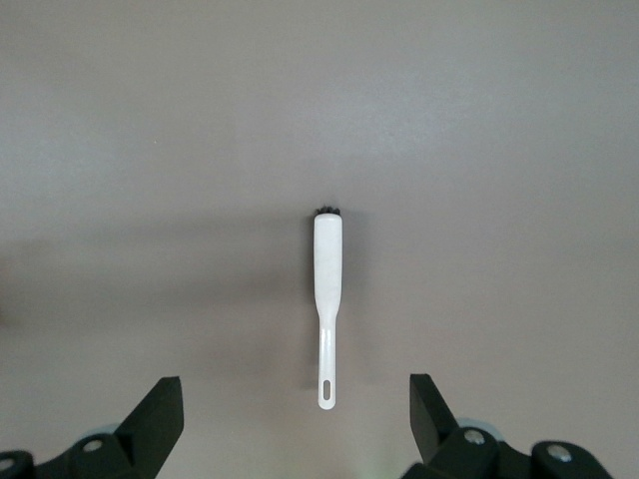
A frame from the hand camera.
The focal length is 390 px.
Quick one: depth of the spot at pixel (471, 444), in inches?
Around 4.0 in.
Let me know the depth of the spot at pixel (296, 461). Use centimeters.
It's 66.1 cm away.
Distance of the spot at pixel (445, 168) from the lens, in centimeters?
55.6 cm from the camera.
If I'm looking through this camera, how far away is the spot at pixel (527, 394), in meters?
Its depth is about 0.628 m.
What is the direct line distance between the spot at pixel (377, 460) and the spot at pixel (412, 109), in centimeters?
Close to 57.5 cm.
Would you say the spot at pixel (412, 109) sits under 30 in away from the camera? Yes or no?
Yes
